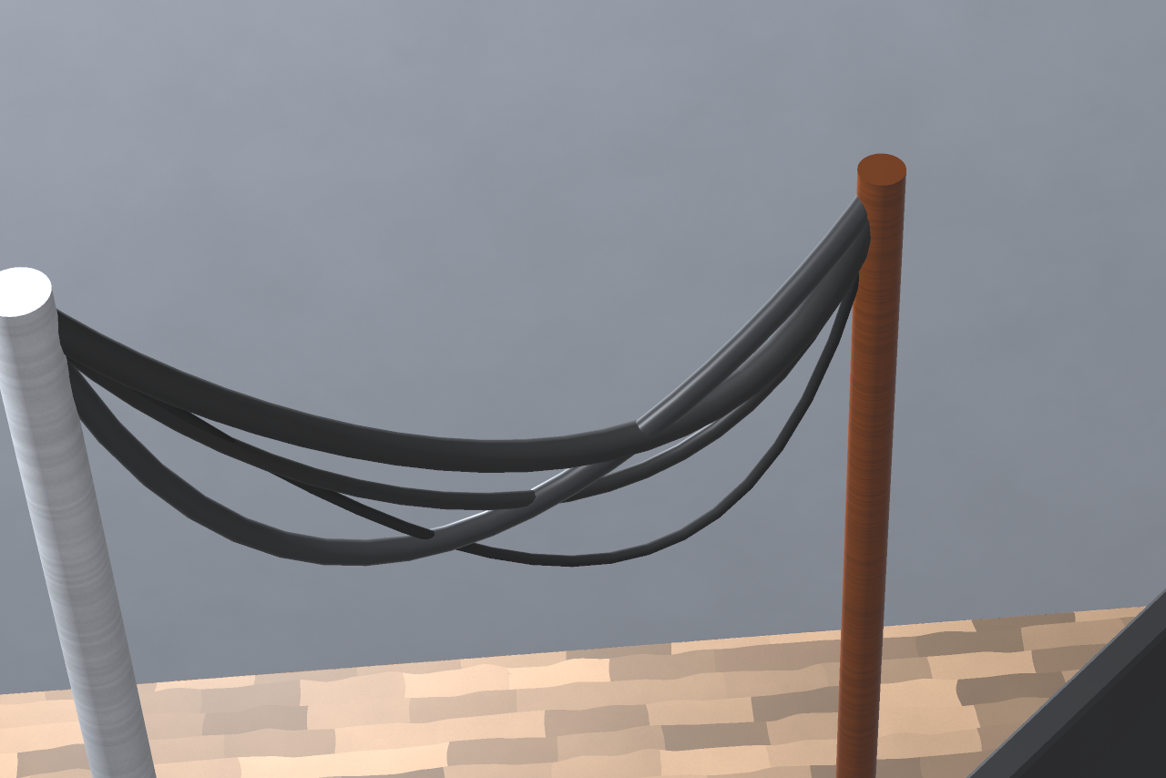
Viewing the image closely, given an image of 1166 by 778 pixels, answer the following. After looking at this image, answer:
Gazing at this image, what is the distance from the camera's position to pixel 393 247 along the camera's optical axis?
4.957ft

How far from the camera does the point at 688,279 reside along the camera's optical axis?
5.051ft

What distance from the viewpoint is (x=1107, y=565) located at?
5.622 ft

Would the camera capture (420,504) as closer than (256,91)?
Yes

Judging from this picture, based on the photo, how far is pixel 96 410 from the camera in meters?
0.77

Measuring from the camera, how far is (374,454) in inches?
32.04

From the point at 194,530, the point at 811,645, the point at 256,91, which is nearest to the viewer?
the point at 811,645

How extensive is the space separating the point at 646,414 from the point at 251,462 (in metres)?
0.11

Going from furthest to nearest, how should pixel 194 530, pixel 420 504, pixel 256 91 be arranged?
pixel 194 530
pixel 256 91
pixel 420 504

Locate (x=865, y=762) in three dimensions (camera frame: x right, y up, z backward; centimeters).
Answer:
(8.9, -11.8, -98.2)

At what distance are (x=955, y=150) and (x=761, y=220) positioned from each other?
0.10 meters

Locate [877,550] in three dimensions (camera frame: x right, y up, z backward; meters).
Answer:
(0.087, -0.048, -0.912)

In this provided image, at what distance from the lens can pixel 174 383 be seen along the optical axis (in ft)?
2.54

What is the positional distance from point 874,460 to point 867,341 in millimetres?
47

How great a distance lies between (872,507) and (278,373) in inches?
27.94

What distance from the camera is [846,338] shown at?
157.6 centimetres

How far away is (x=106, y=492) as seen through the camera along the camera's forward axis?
63.66 inches

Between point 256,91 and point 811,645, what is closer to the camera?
point 811,645

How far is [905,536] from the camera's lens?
168.5 cm

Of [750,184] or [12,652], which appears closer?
[750,184]

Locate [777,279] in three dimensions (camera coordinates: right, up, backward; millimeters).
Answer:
(97, 55, -1544)

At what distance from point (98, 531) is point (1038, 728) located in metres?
0.27
